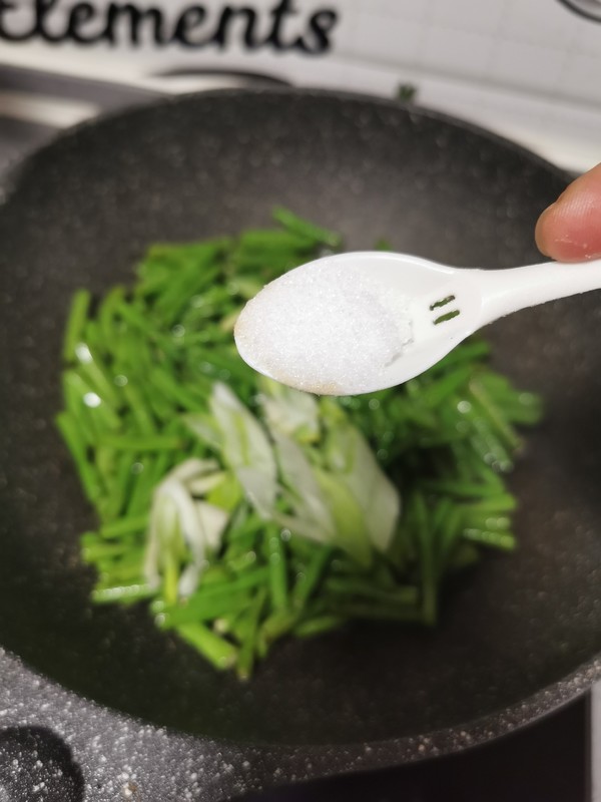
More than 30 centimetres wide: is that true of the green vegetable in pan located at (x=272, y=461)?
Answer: No.
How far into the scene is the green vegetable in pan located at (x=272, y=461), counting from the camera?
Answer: 49.1 centimetres.
